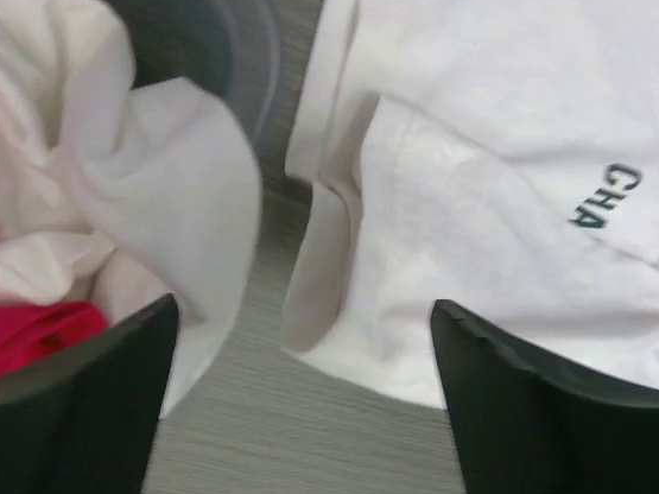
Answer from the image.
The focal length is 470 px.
**Question:** How far left/right must the TCP travel to sit in line with the white cloth at 93,165, in millimeters?
**Answer:** left 66 mm

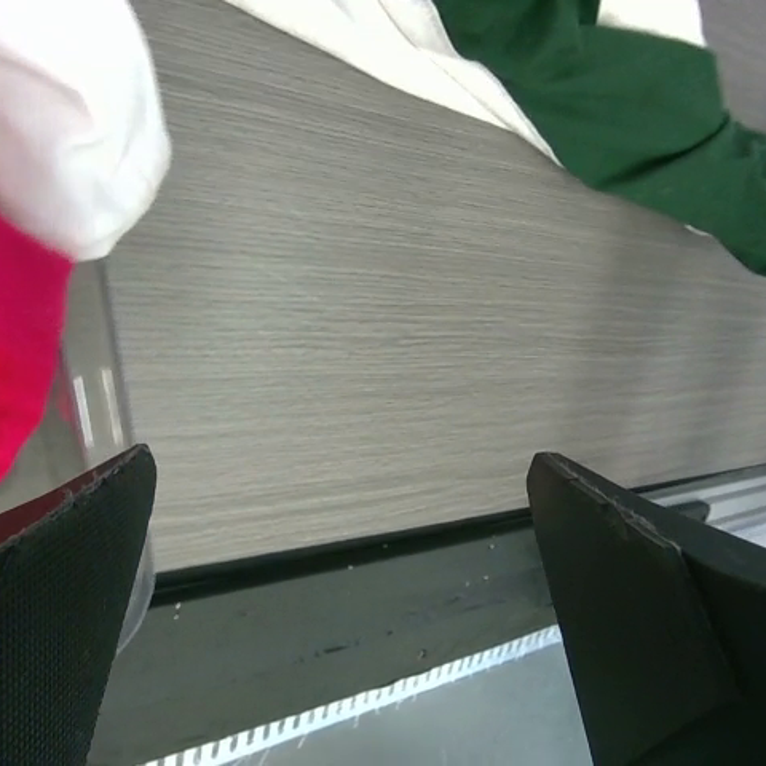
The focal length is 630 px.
**Question:** How far left/right must the TCP travel to sit in line with the white cloth at 24,94, in millimeters?
**Answer:** left 76 mm

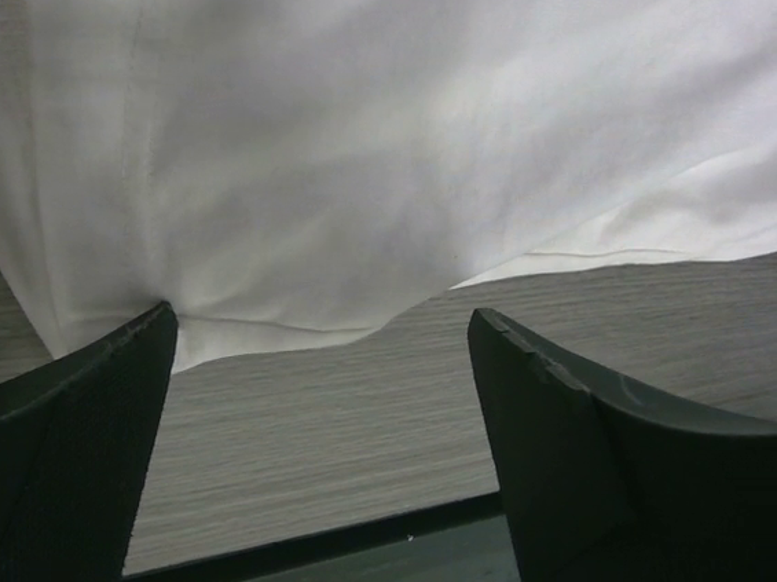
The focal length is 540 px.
**Question:** How far left/right must the TCP travel to sit in line with the white cloth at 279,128, in millimeters?
**Answer:** left 11 mm

